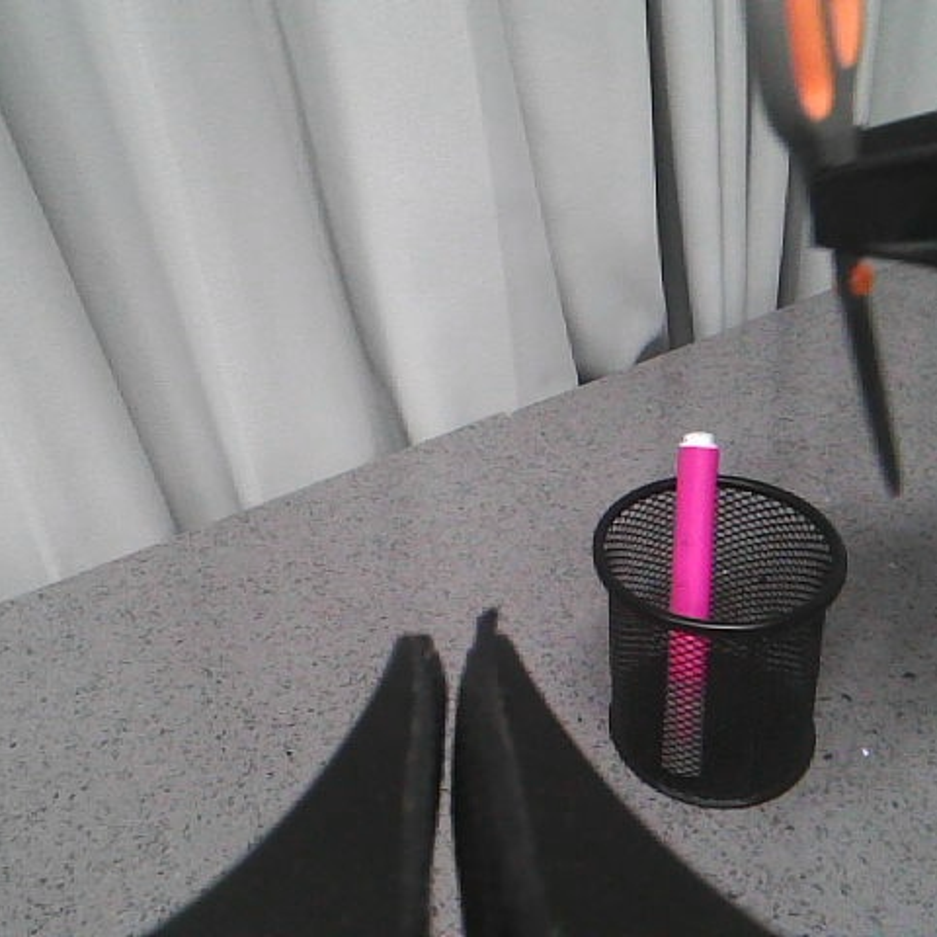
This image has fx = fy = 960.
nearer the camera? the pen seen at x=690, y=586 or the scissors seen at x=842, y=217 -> The scissors is nearer.
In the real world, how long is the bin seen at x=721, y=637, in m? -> I make the bin seen at x=721, y=637 about 0.125 m.
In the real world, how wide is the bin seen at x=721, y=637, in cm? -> Approximately 7.3 cm.
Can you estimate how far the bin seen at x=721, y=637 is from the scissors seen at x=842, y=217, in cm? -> approx 13.9 cm
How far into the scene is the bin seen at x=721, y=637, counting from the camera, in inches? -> Roughly 12.5 in.
